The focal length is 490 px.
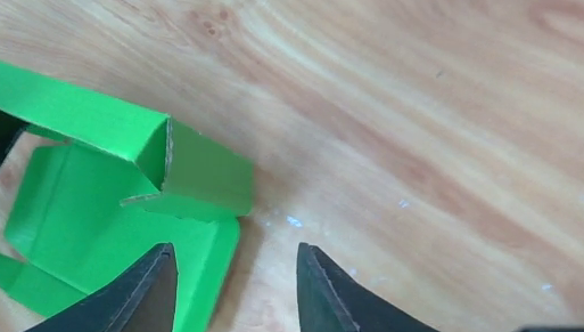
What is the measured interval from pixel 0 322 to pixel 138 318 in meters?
0.254

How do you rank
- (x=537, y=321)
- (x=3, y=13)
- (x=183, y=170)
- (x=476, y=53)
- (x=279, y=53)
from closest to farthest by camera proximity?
(x=183, y=170) → (x=537, y=321) → (x=476, y=53) → (x=279, y=53) → (x=3, y=13)

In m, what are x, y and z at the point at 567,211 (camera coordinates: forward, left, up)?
(0.223, -0.117, -0.020)

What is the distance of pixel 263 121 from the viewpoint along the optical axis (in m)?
0.264

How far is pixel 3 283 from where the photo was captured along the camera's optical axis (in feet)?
0.915

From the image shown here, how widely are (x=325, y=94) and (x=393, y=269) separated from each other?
3.72 inches

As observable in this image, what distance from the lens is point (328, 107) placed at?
0.257 m

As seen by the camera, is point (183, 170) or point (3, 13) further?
point (3, 13)

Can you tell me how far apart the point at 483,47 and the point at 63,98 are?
0.190 meters

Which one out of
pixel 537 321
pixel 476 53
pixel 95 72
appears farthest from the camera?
pixel 95 72

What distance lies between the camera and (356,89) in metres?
0.255

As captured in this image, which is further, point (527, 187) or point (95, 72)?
point (95, 72)

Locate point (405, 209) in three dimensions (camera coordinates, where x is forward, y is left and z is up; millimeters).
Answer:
(239, -53, -21)

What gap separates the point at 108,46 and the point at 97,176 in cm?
8.5

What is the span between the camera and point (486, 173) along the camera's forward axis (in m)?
0.233

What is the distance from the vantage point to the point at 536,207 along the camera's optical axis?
22.6 cm

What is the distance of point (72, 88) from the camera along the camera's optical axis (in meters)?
0.188

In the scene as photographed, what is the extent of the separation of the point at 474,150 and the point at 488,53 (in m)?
0.046

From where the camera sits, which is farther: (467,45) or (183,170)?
(467,45)

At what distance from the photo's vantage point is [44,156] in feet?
0.936

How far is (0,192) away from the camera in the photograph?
30.1cm

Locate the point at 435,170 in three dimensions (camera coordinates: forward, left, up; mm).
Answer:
(239, -66, -3)

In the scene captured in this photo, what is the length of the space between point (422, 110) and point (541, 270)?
8.8 centimetres
